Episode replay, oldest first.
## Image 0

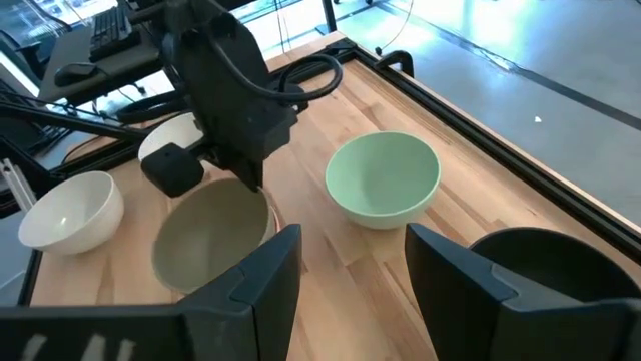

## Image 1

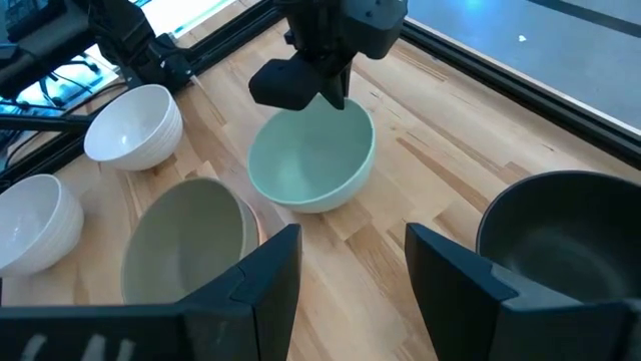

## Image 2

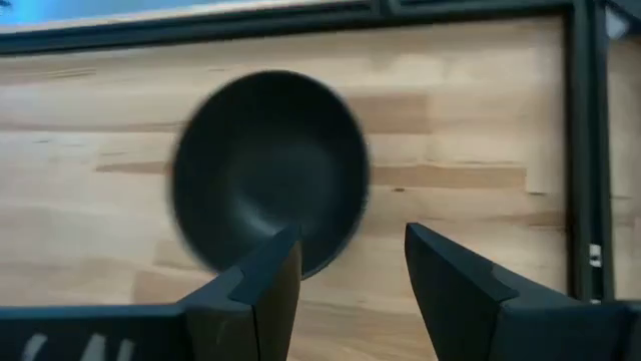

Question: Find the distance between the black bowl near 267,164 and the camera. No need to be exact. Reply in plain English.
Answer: It's 290 mm away.

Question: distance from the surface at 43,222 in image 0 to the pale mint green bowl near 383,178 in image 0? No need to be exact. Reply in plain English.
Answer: Best guess: 564 mm.

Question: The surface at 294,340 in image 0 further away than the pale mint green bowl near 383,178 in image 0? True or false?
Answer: false

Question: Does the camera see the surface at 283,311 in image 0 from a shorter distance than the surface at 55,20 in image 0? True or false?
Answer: true

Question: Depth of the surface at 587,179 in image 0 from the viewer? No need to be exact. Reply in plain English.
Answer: Around 1411 mm.

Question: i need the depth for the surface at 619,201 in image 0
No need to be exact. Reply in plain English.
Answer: I'd say 1311 mm.

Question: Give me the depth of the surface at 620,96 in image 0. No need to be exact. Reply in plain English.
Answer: Close to 1698 mm.

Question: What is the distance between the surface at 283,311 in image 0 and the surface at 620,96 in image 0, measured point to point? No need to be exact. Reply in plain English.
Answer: Roughly 2292 mm.

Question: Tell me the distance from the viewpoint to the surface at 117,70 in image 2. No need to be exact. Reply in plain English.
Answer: The camera is 368 mm from the surface at 117,70 in image 2.

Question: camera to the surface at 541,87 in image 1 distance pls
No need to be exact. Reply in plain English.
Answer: 388 mm or so.

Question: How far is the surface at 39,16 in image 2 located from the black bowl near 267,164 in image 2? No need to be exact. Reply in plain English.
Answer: Roughly 378 mm.

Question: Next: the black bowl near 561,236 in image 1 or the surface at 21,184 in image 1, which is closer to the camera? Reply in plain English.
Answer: Closer: the black bowl near 561,236 in image 1

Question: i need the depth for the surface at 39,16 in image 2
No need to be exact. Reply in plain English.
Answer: Estimated at 404 mm.

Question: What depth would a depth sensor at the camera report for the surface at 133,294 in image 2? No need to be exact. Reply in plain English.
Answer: 326 mm, roughly.

